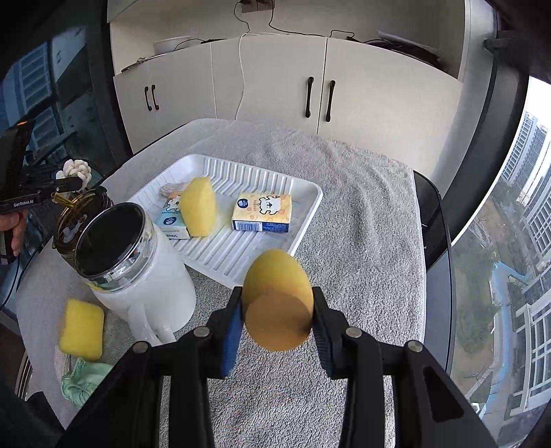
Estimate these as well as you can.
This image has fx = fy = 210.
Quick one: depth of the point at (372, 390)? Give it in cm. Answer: Around 4.6 cm.
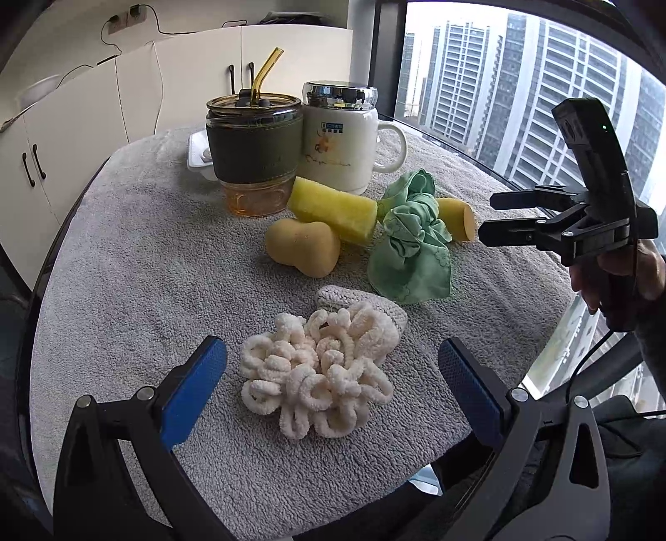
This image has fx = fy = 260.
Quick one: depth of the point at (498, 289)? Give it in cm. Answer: Around 19.2 cm.
